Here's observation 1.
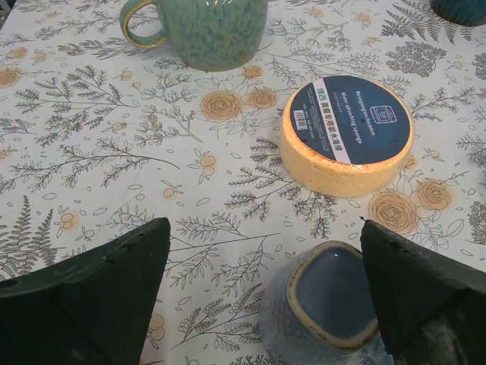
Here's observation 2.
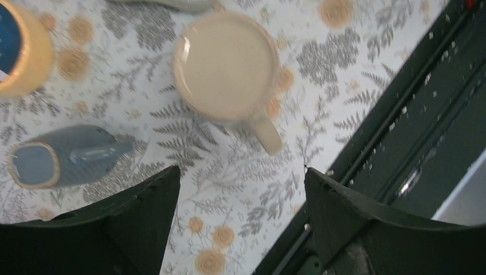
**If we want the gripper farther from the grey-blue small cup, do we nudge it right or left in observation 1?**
Left

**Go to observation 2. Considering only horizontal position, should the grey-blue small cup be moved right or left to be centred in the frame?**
Right

